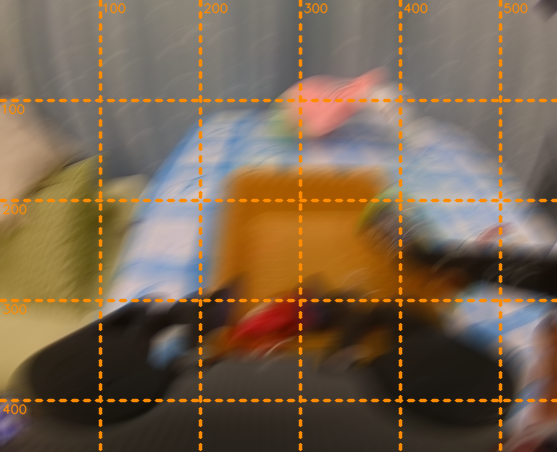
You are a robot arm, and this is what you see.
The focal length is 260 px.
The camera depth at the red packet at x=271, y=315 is two hundred twenty-nine millimetres.
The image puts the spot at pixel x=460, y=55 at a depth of five hundred seventy-one millimetres.
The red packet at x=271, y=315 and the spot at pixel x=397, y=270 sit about one hundred forty-nine millimetres from each other.
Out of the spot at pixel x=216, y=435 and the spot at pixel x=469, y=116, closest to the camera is the spot at pixel x=216, y=435.
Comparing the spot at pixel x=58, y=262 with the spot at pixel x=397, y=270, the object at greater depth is the spot at pixel x=58, y=262.
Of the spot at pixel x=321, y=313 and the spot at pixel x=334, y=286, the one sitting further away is the spot at pixel x=334, y=286.
